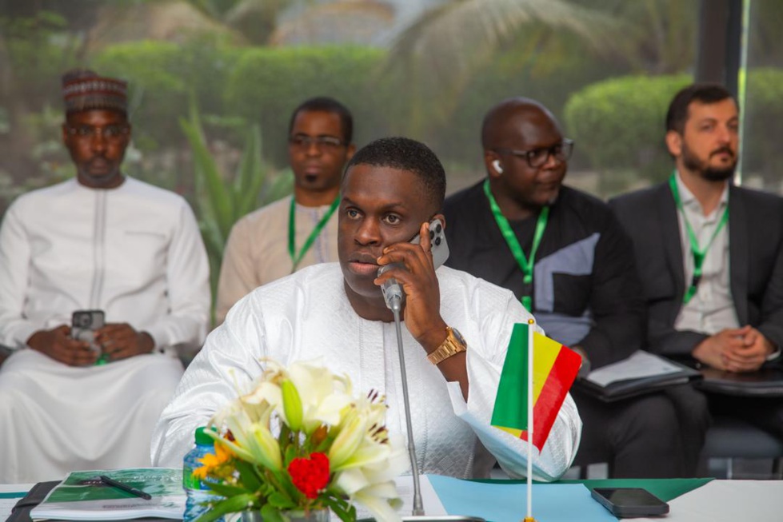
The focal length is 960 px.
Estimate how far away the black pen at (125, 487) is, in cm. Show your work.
Edges: (98, 477), (151, 498)
True size parallel to the image plane: about 13.2 cm
Apparent size = sqrt((151 - 98)^2 + (498 - 477)^2) = 57 px
Distance from the camera = focal length * true size / apparent size = 960 * 13.2 / 57 = 222.3 cm
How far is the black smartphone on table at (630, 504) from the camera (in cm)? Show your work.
Edges: (598, 502), (667, 503)
True size parallel to the image plane: about 15.5 cm
Apparent size = sqrt((667 - 598)^2 + (503 - 502)^2) = 69 px
Distance from the camera = focal length * true size / apparent size = 960 * 15.5 / 69 = 215.7 cm
